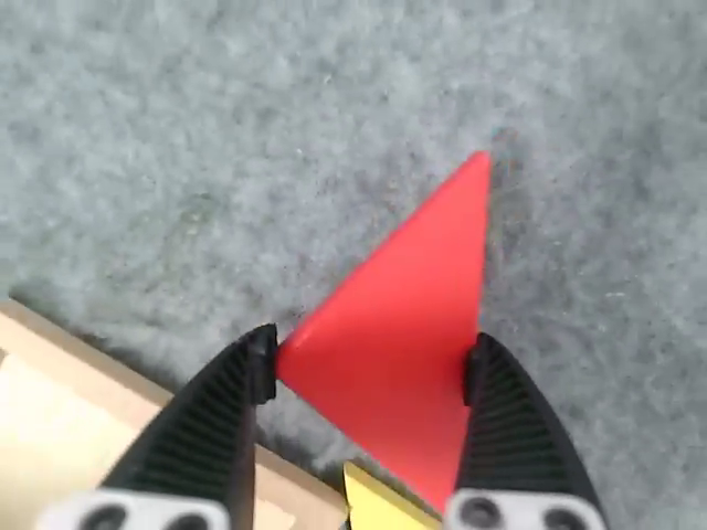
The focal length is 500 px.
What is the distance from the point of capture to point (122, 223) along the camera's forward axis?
139 millimetres

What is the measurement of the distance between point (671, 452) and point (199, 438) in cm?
15.7

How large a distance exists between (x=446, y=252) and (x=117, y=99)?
0.10 metres

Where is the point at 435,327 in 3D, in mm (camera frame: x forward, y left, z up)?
(127, -22, -17)

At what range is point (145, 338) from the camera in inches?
5.77

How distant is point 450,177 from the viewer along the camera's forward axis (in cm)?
13.2

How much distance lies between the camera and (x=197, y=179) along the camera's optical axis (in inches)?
5.42

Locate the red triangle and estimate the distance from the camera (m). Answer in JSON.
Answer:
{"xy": [409, 320], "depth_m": 0.126}

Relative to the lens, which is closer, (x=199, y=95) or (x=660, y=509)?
(x=199, y=95)

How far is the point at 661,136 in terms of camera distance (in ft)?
0.46

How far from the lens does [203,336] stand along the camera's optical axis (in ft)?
0.48

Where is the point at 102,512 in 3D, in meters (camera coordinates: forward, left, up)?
(0.071, 0.035, -0.036)

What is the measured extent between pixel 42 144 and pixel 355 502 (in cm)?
13.5

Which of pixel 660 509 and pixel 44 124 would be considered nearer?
pixel 44 124

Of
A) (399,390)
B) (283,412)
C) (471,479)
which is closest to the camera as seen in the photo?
(471,479)

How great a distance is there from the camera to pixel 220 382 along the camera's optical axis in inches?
4.02

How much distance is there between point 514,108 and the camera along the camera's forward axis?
0.14 metres

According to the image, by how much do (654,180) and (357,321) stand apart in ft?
0.31
